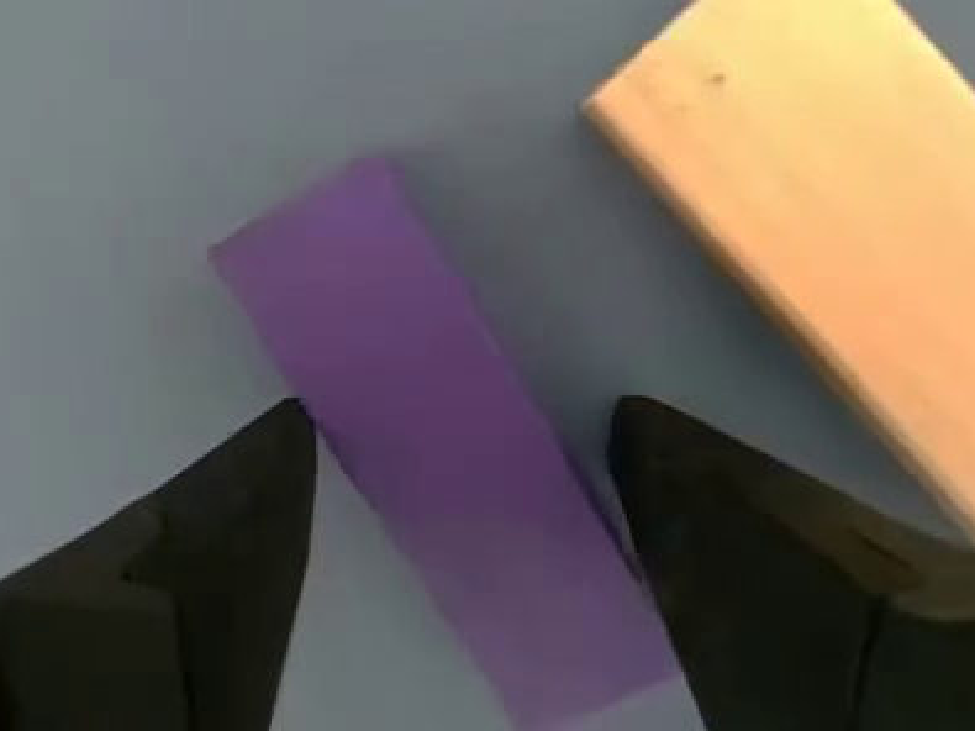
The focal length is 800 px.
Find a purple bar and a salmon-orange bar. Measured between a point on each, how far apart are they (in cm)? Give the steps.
Purple bar: at (423, 423), depth ≈ 10.0 cm
Salmon-orange bar: at (879, 250), depth ≈ 9.0 cm
Difference in the image plane ≈ 5.6 cm
Depth difference = 10.0 − 9.0 = 1.0 cm
Distance = √(difference in the image plane² + depth difference²) = √(5.6² + 1.0²) = 5.7 cm
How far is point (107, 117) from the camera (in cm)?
11.5
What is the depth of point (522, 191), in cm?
10.9
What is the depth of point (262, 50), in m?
0.11
